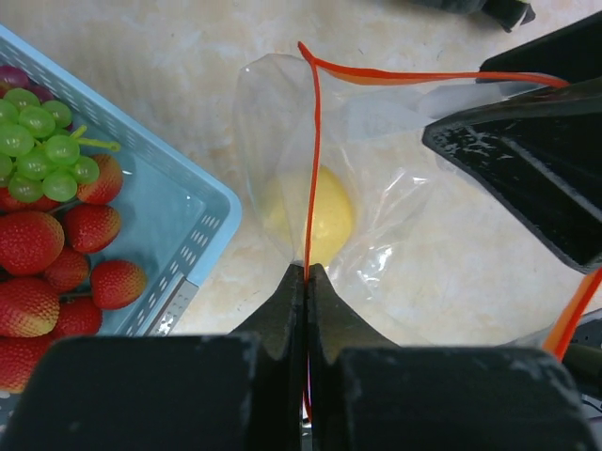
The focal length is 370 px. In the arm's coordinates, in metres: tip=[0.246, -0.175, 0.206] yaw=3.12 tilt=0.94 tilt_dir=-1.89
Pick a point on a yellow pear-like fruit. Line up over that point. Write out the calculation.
Yellow pear-like fruit: at (333, 227)
Where the gripper would land: (229, 249)
Error right in the image ≈ 0.073 m
Error up in the image ≈ 0.020 m
Image right, in the arm's axes = (cos(yaw), sin(yaw)) = (cos(3.12), sin(3.12)) = (-1.000, 0.022)
Image up, in the arm's axes = (-sin(yaw), cos(yaw)) = (-0.022, -1.000)
Move = error right × image right + error up × image up = 0.073 × (-1.000, 0.022) + 0.020 × (-0.022, -1.000) = (-0.073, -0.018) m
Target = tip + move = (0.246, -0.175) + (-0.073, -0.018) = (0.173, -0.193) m
Length of the move = √((-0.073)² + (-0.018)²) = 0.075 m
Lined up before moving (within 0.02 m)? 0.075 ≥ 0.02, so no
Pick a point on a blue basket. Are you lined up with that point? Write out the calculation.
Blue basket: at (181, 216)
Where the gripper would land: (229, 249)
Error right in the image ≈ -0.042 m
Error up in the image ≈ 0.029 m
Image right, in the arm's axes = (cos(yaw), sin(yaw)) = (cos(3.12), sin(3.12)) = (-1.000, 0.022)
Image up, in the arm's axes = (-sin(yaw), cos(yaw)) = (-0.022, -1.000)
Move = error right × image right + error up × image up = -0.042 × (-1.000, 0.022) + 0.029 × (-0.022, -1.000) = (0.041, -0.030) m
Target = tip + move = (0.246, -0.175) + (0.041, -0.030) = (0.287, -0.205) m
Length of the move = √(0.041² + (-0.030)²) = 0.051 m
Lined up (within 0.02 m)? 0.051 ≥ 0.02, so no
